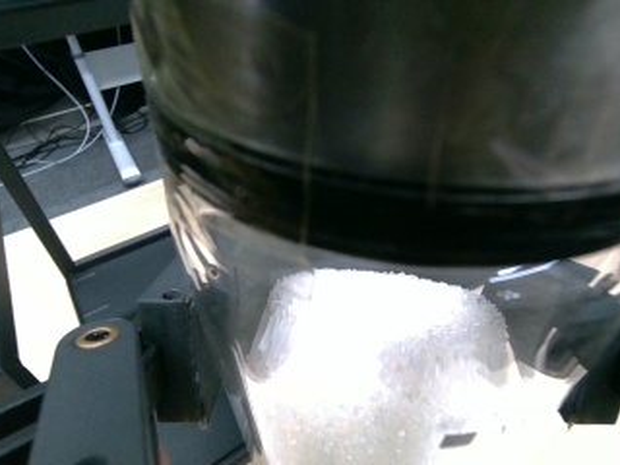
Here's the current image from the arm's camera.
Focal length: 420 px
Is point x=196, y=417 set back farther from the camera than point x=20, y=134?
Nope
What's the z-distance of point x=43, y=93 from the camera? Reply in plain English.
Point x=43, y=93 appears at a camera distance of 1.87 m.
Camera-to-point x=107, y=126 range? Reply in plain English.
Point x=107, y=126 appears at a camera distance of 1.69 m.
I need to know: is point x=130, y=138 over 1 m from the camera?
Yep
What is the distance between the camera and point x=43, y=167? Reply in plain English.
Point x=43, y=167 appears at a camera distance of 1.77 m.
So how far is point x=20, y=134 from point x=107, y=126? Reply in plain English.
The direct distance between point x=20, y=134 and point x=107, y=126 works out to 0.52 m.
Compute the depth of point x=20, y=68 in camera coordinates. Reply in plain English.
The distance from the camera to point x=20, y=68 is 1.77 m.
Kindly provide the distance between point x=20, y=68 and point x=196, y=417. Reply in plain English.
Going straight from point x=20, y=68 to point x=196, y=417 covers 2.17 m.
